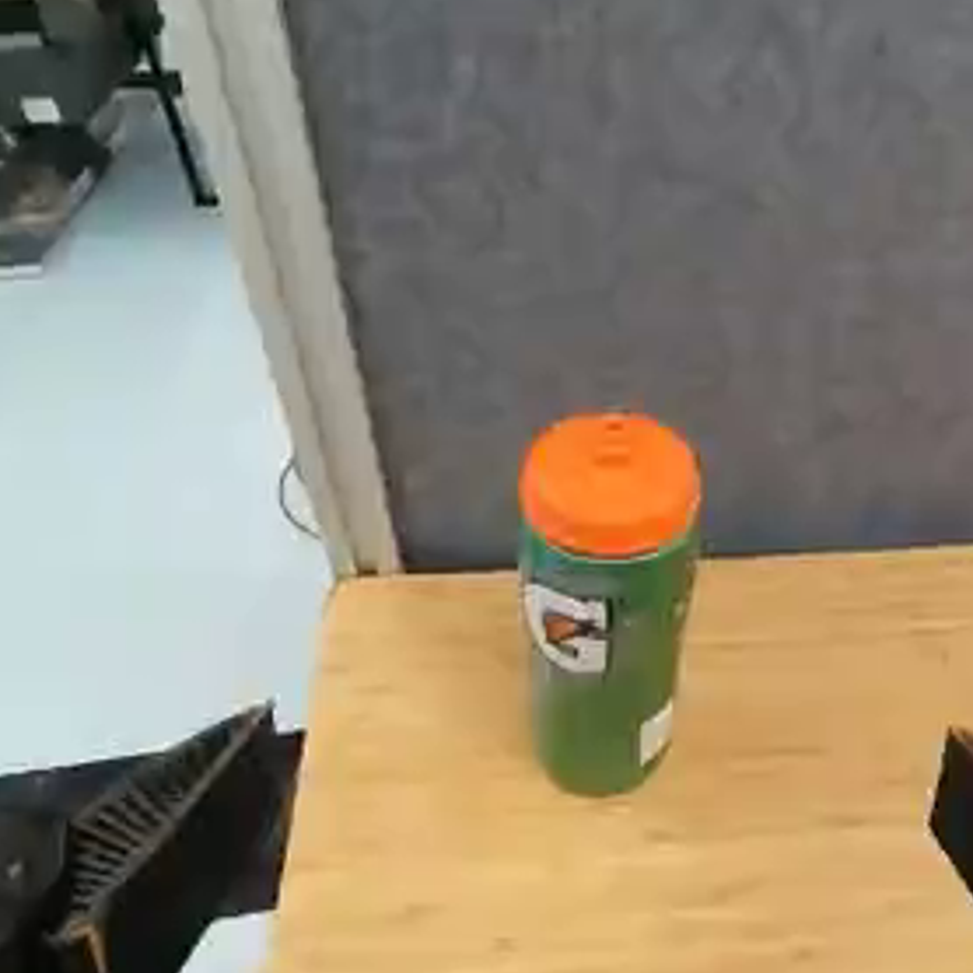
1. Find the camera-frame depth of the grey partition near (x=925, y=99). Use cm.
Around 38.6 cm.
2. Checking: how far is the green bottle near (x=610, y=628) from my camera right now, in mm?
Around 332 mm.
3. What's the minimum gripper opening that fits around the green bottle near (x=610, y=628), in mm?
Around 68 mm.
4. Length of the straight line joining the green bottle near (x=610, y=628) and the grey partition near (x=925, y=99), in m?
Around 0.286 m.
